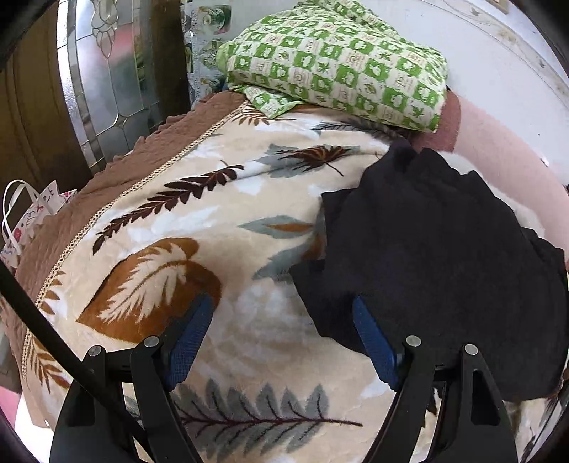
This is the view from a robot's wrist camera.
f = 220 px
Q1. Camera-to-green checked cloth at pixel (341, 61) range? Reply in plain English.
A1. Depth: 11.5 inches.

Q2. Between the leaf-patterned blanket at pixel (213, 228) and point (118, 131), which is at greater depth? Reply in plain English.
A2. Point (118, 131), I'd say.

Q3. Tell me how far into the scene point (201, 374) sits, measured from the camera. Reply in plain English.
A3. Looks like 5.4 inches.

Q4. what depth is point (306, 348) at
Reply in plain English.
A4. It's 6.4 inches away.

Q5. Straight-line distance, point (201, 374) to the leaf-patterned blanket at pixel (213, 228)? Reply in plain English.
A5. It comes to 5.8 inches.

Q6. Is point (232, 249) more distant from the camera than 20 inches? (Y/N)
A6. N

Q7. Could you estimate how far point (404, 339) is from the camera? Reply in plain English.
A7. Its depth is about 2.7 inches.

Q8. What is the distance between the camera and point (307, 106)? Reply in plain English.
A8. Its depth is about 16.3 inches.

